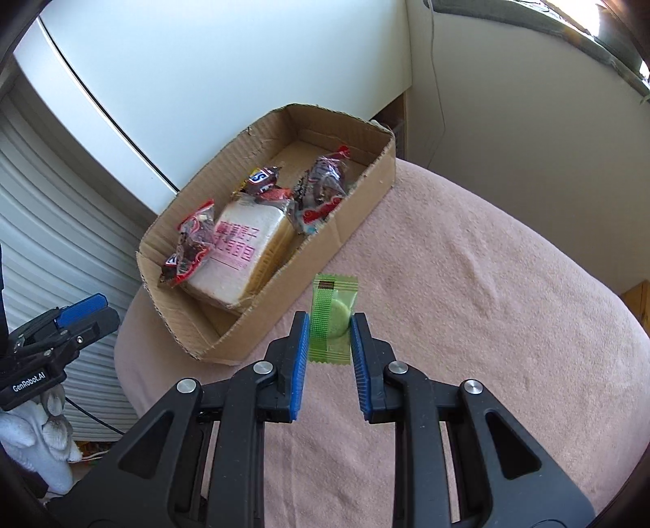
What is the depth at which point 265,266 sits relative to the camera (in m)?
0.22

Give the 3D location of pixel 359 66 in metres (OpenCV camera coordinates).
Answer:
(0.067, -0.376, 0.384)

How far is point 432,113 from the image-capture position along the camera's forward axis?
1.850 ft

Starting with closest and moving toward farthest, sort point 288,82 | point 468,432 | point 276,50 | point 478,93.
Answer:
point 468,432 < point 276,50 < point 288,82 < point 478,93

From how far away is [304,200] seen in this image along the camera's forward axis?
0.23 metres

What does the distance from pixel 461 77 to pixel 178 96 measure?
1.884ft

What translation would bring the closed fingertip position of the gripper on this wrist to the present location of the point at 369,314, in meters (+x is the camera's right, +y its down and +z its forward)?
(0.036, 0.012, 0.076)

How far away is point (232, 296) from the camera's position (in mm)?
197

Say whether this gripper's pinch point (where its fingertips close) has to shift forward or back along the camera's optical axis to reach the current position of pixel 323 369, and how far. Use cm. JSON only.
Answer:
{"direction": "forward", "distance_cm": 6.5}

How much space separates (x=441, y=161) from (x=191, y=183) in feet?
2.29

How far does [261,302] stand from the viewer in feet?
0.56

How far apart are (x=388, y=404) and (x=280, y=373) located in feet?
0.12

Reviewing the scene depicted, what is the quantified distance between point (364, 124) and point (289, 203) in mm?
109

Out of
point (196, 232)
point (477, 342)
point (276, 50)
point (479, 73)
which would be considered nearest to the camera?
point (477, 342)

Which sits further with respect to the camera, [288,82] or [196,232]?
[288,82]

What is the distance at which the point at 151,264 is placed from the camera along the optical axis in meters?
0.23

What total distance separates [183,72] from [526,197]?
0.80 meters

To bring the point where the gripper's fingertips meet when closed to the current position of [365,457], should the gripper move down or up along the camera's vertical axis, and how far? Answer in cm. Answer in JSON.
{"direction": "down", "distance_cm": 12.5}

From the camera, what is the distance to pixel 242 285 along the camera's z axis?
19.9 cm

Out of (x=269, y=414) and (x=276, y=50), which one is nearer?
(x=269, y=414)

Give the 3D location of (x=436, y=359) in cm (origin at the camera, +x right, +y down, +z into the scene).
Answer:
(8.9, 8.2, 17.6)

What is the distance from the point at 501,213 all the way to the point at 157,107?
1.296 ft

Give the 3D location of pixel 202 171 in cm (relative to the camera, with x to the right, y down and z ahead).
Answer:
(-14.3, -9.9, 25.2)

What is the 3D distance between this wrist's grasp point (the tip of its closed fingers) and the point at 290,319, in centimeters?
9.9

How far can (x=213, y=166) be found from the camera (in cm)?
25.9

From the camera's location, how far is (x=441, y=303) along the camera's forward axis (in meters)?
0.19

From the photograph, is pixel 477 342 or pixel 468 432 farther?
pixel 477 342
